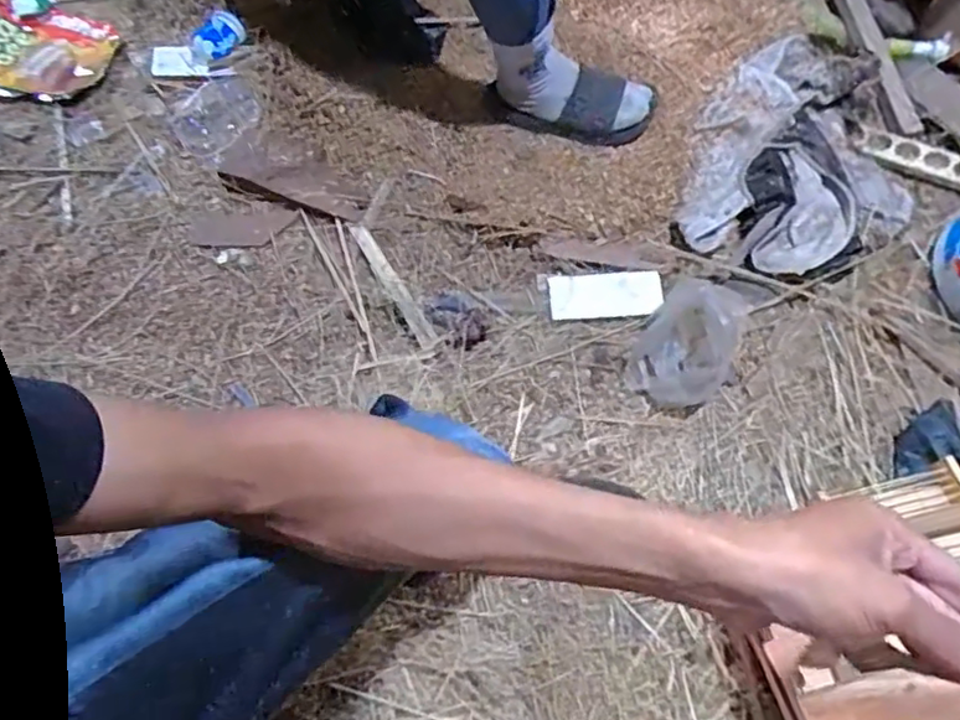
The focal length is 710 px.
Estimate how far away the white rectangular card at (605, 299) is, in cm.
103.9
